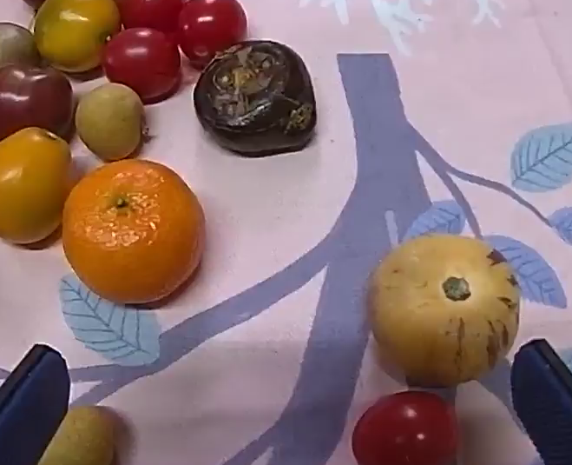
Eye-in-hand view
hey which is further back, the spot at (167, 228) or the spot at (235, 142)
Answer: the spot at (235, 142)
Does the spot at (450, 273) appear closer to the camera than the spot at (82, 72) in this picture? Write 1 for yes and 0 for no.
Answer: 1
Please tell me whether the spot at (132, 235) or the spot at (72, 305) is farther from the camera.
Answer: the spot at (72, 305)
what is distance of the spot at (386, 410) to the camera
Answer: ~14.3cm
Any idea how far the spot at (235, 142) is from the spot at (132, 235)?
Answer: ~6.0cm
